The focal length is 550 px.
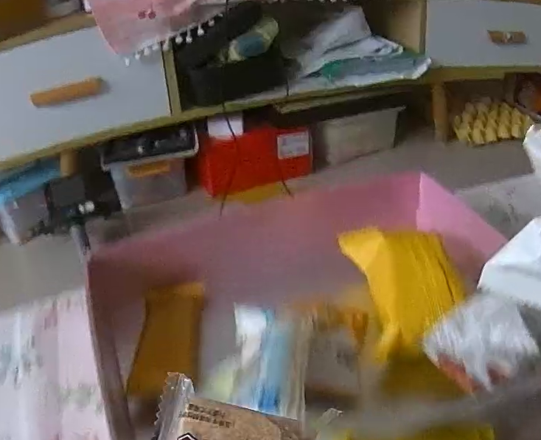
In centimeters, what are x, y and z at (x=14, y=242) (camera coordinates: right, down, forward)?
(-51.0, 2.8, 102.2)

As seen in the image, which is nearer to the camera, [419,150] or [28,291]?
[28,291]

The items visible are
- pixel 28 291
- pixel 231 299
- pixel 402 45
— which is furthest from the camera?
pixel 402 45

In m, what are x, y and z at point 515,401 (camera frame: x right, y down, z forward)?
(0.117, 0.079, 0.231)

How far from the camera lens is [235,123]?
1.073m

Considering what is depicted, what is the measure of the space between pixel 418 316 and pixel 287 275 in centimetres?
11.3

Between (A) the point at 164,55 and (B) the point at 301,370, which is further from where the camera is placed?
(A) the point at 164,55

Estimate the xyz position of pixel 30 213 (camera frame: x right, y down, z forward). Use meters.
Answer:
(-0.460, -0.027, 1.001)

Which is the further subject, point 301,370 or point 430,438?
point 301,370

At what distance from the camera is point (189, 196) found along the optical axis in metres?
1.119

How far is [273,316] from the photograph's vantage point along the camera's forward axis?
27.7cm

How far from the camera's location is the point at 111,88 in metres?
0.925

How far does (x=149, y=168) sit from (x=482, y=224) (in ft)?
2.677

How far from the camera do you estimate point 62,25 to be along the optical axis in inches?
33.41

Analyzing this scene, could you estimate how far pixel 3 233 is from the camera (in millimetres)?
1050

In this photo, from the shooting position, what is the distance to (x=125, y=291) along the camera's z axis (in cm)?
34.8

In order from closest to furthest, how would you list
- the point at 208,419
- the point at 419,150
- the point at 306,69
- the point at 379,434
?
the point at 208,419 < the point at 379,434 < the point at 306,69 < the point at 419,150

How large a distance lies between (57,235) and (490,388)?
0.957m

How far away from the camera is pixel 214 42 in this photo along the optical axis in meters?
0.945

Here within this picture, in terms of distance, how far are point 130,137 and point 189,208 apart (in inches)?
7.21

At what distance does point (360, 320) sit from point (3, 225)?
0.907 m

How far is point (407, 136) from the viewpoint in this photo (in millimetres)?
1328

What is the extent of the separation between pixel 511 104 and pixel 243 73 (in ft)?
3.017
